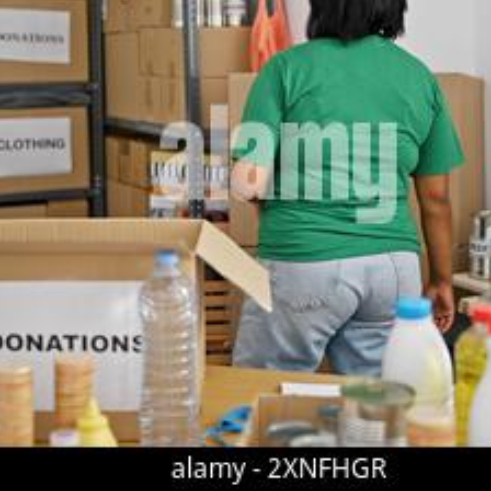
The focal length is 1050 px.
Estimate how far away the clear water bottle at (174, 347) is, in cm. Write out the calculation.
Edge pixels: (170, 249), (170, 446)
Actual span: about 23.6 cm
Span in the image = 446 - 249 = 197 px
Distance = focal length * actual span / span in the image = 1050 * 23.6 / 197 = 125.8 cm
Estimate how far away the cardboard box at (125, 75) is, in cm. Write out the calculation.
Edge pixels: (121, 32), (124, 118)
Actual span: about 31.6 cm
Span in the image = sqrt((124 - 121)^2 + (118 - 32)^2) = 86 px
Distance = focal length * actual span / span in the image = 1050 * 31.6 / 86 = 385.8 cm
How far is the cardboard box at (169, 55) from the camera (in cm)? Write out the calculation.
Edge pixels: (138, 53), (249, 51)
Actual span: about 34.8 cm
Span in the image = sqrt((249 - 138)^2 + (53 - 51)^2) = 111 px
Distance = focal length * actual span / span in the image = 1050 * 34.8 / 111 = 329.2 cm
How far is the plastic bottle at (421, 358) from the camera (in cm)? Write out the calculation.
Edge pixels: (415, 296), (415, 405)
Actual span: about 12.0 cm
Span in the image = 405 - 296 = 109 px
Distance = focal length * actual span / span in the image = 1050 * 12.0 / 109 = 115.6 cm
